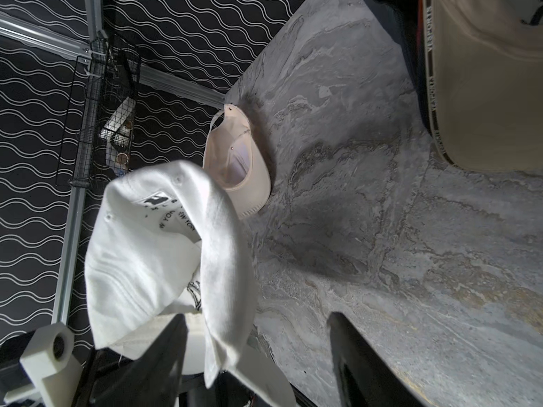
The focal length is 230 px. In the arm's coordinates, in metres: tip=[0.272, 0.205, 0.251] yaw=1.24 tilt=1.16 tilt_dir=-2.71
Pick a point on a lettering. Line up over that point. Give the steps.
Lettering: pixel (432, 80)
Spot straight below the gripper: (482, 291)
Error right in the picture ≈ 0.038 m, ignoring height (the point only appears left of the landing spot because of the viewpoint)
Error up in the picture ≈ 0.132 m
Picture right, in the arm's axes = (cos(yaw), sin(yaw)) = (cos(1.24), sin(1.24)) = (0.325, 0.946)
Picture up, in the arm's axes = (-sin(yaw), cos(yaw)) = (-0.946, 0.325)
Move = error right × picture right + error up × picture up = 0.038 × (0.325, 0.946) + 0.132 × (-0.946, 0.325) = (-0.113, 0.079) m
Goal = tip + move = (0.272, 0.205) + (-0.113, 0.079) = (0.159, 0.284) m
Length of the move = √((-0.113)² + 0.079²) = 0.138 m
Already lined up (within 0.02 m)? 0.138 ≥ 0.02, so no
